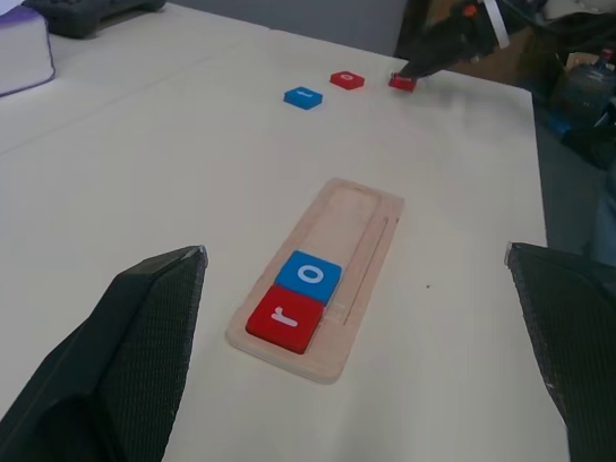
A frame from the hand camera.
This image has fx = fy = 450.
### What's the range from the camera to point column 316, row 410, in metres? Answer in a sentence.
In camera coordinates, point column 316, row 410 has a depth of 0.210 metres.

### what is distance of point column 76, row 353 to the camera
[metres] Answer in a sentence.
Point column 76, row 353 has a depth from the camera of 0.064 metres.

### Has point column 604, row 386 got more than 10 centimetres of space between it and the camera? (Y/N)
N

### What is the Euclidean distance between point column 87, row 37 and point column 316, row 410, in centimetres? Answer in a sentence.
Taking depth into account, point column 87, row 37 and point column 316, row 410 are 55.1 centimetres apart.

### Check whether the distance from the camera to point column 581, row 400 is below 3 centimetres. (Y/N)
N

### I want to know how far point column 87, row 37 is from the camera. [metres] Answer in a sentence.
Relative to the camera, point column 87, row 37 sits at a depth of 0.557 metres.

